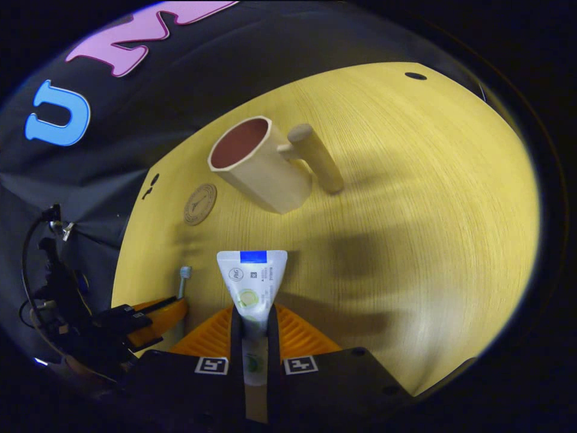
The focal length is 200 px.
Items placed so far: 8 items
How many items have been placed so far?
So far, 8 items have been placed.
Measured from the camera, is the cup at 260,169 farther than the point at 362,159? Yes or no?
no
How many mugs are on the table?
There is one mug on the table.
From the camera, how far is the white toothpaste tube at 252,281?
4.8 in
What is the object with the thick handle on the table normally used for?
Drinking hot beverages.
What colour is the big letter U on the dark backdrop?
The letter U is blue.
